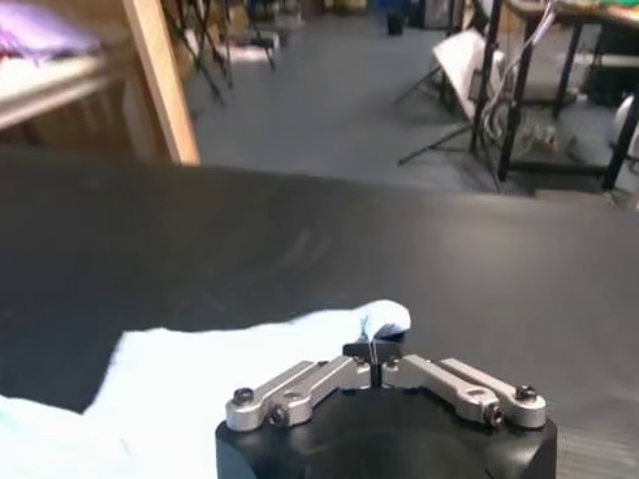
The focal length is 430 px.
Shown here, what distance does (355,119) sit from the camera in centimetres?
285.0

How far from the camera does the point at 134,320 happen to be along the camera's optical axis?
0.853ft

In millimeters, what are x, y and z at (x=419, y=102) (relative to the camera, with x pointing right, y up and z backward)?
(733, 997, -3086)

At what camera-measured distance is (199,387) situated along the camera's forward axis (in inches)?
9.48

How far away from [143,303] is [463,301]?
0.644ft

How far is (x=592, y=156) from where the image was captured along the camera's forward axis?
2.226 meters

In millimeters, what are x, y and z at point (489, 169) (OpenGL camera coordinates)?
(871, 355, -2132)

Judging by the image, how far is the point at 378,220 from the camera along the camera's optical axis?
13.01 inches

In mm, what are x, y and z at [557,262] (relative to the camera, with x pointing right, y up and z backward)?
(160, -15, -276)

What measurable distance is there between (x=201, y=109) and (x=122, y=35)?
2.277 metres

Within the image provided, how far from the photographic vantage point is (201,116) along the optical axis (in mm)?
3032

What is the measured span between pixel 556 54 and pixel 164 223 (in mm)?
4302

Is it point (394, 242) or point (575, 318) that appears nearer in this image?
point (575, 318)

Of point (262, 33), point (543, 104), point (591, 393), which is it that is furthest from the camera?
point (262, 33)

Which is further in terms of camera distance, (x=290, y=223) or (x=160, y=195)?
(x=160, y=195)

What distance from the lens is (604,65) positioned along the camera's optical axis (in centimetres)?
292.7

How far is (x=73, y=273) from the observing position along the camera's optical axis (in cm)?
30.0

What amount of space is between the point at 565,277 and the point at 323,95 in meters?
3.241

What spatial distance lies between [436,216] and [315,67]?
13.111 ft

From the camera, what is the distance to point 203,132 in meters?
2.811

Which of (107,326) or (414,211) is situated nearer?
(107,326)

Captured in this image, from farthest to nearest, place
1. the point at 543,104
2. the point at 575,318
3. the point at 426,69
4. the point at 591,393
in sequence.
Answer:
1. the point at 426,69
2. the point at 543,104
3. the point at 575,318
4. the point at 591,393

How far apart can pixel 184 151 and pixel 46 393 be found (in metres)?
0.886
